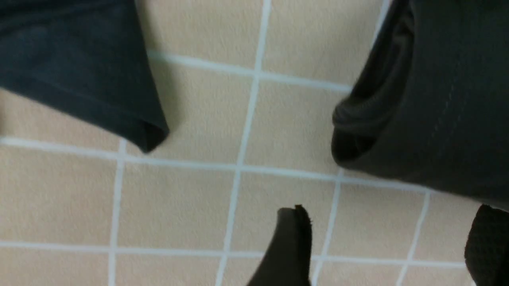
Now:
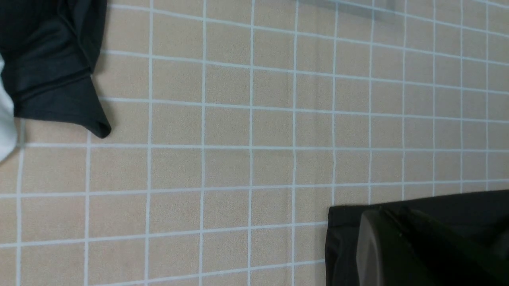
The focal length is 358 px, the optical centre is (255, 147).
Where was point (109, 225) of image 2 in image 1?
out of view
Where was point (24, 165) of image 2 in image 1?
out of view
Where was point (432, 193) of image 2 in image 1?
out of view
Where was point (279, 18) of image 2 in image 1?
out of view
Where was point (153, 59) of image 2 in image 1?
out of view
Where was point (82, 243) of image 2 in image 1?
out of view
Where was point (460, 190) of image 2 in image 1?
out of view
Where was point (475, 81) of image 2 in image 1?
out of view
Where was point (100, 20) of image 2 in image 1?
out of view
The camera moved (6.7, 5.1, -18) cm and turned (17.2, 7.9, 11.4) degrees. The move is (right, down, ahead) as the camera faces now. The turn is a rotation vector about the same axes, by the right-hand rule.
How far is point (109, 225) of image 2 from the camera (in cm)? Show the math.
Match in image 1: out of view, so can't triangulate
Estimated depth: about 30.6 cm
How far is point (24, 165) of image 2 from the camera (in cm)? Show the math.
Match in image 1: out of view, so can't triangulate
Estimated depth: about 28.5 cm
